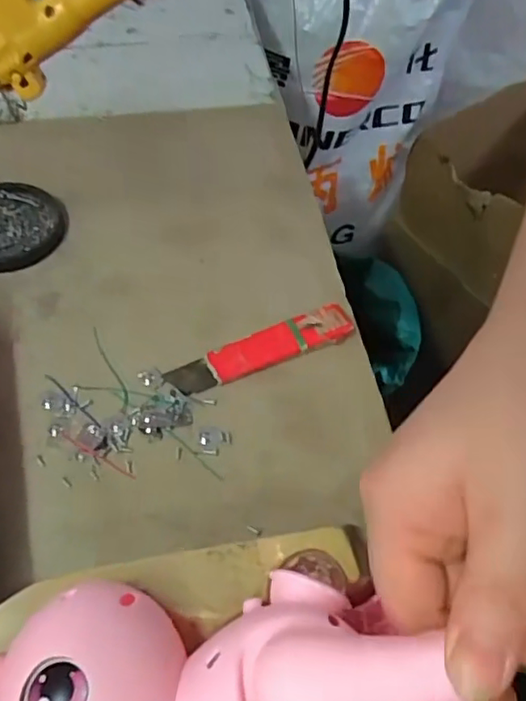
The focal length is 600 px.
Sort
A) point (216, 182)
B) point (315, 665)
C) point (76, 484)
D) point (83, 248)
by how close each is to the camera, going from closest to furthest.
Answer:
1. point (315, 665)
2. point (76, 484)
3. point (83, 248)
4. point (216, 182)

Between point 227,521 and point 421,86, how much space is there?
681mm

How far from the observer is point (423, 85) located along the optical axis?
77.1 cm

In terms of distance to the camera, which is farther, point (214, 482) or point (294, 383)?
point (294, 383)

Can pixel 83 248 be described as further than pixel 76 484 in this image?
Yes

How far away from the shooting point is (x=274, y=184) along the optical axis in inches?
16.19

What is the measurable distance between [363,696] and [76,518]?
0.523ft

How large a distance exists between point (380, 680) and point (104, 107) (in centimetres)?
47.3

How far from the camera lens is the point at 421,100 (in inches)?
30.69

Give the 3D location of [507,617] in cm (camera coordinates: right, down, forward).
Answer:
(6.4, 7.0, 15.8)

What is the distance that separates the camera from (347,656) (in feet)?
0.550

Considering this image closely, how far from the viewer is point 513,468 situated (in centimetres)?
16.8

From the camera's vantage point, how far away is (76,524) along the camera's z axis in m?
0.270

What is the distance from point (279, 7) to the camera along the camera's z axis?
0.656 metres

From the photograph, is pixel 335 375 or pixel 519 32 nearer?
pixel 335 375

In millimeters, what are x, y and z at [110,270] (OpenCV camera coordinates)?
(-93, -49, 362)

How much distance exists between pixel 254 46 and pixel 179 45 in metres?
0.064

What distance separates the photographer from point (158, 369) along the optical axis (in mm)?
322

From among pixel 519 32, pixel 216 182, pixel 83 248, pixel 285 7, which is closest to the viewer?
pixel 83 248

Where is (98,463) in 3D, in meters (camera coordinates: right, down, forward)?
(-0.080, 0.055, 0.288)

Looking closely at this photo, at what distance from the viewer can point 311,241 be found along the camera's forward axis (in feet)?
1.243

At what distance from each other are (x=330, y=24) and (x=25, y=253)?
0.458m

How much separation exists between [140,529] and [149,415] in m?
0.059
